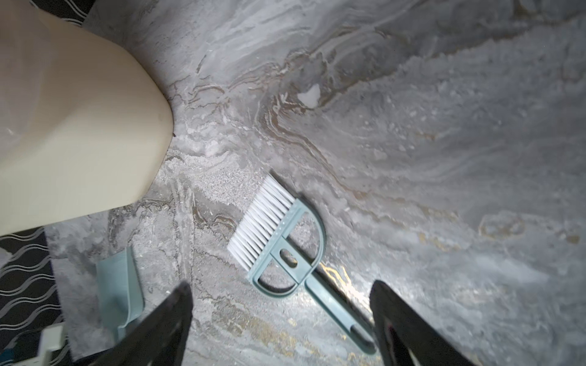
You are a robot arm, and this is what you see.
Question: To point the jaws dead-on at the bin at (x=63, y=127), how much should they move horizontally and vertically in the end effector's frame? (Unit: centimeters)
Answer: Left by 18.1 cm, up by 4.6 cm.

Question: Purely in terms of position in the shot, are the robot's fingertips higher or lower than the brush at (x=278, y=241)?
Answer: Lower.

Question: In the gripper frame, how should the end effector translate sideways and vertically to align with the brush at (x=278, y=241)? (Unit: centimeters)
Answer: Left by 0.2 cm, down by 5.9 cm.

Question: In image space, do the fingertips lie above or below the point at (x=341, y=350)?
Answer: Above.

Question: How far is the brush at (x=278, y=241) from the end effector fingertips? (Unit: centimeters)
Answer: Roughly 11.3 cm.

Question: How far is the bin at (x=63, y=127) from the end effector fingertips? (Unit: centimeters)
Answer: Roughly 21.8 cm.

